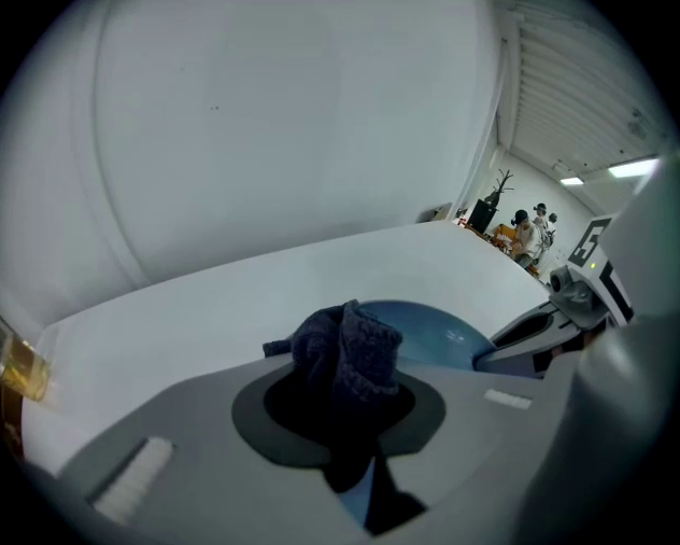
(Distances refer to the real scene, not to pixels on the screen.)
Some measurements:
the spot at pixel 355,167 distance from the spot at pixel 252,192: 9.9 inches.
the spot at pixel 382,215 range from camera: 22.1 inches.
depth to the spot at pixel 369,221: 20.8 inches.
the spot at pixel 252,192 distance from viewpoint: 9.7 inches.
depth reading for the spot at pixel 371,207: 19.4 inches.
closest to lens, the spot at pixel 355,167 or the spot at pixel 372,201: The spot at pixel 355,167.
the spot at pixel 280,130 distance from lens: 8.1 inches.
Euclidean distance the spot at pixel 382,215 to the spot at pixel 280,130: 17.2 inches.
